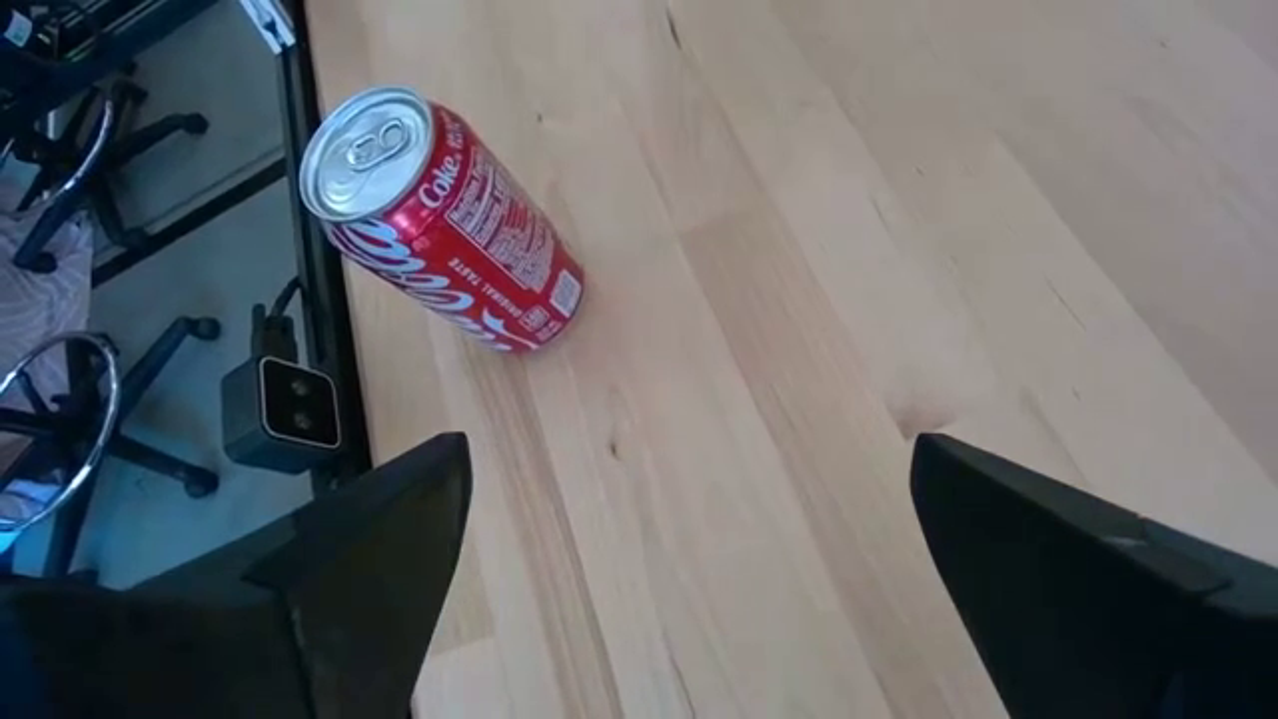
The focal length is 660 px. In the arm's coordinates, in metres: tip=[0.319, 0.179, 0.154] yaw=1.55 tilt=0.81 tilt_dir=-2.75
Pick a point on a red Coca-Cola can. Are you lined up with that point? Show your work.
Red Coca-Cola can: pixel (432, 218)
Where the gripper would land if lowered vertically: (830, 548)
Offset right in the picture: about -0.106 m
Offset up in the picture: about 0.103 m
Picture right, in the arm's axes = (cos(yaw), sin(yaw)) = (cos(1.55), sin(1.55)) = (0.021, 1.000)
Picture up, in the arm's axes = (-sin(yaw), cos(yaw)) = (-1.000, 0.021)
Move = offset right * picture right + offset up * picture up = -0.106 * (0.021, 1.000) + 0.103 * (-1.000, 0.021) = (-0.105, -0.104) m
Goal = tip + move = (0.319, 0.179) + (-0.105, -0.104) = (0.214, 0.075) m
Length of the move = sqrt((-0.105)^2 + (-0.104)^2) = 0.148 m
Lined up (within 0.02 m)? 0.148 >= 0.02, so no
